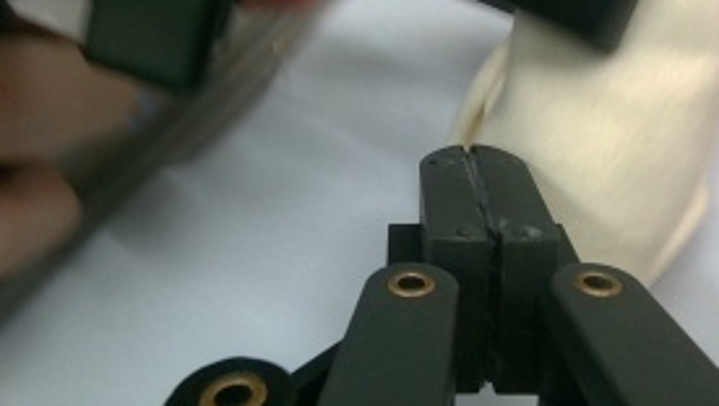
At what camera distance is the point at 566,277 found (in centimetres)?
6.4

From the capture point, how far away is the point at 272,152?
0.490ft

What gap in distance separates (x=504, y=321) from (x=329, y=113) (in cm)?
9.3

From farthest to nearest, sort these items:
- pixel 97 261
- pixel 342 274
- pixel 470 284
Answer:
pixel 97 261 > pixel 342 274 > pixel 470 284

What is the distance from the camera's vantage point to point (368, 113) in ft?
0.48

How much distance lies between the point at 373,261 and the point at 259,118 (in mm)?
57

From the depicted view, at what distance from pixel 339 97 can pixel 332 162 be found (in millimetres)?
21

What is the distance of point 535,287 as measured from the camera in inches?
2.72

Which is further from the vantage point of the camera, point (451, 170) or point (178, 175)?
point (178, 175)

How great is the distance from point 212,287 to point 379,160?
0.158 ft

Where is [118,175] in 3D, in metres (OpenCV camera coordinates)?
(-0.062, -0.007, 0.155)

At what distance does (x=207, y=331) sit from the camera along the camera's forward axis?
0.13 m

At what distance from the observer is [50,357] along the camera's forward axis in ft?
0.45

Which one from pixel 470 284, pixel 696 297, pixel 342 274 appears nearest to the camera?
pixel 470 284

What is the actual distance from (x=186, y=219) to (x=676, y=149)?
11.2 cm

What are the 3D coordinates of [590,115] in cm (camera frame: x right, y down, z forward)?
(3.6, -1.4, 8.4)

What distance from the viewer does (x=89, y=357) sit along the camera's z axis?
13.5 cm

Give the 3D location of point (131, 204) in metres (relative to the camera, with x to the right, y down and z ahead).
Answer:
(-0.058, 0.000, 0.154)

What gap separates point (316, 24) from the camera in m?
0.17

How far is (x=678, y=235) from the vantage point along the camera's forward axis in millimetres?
104

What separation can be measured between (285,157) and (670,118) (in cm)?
9.2

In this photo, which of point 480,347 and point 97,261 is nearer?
point 480,347

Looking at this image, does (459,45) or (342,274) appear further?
(459,45)
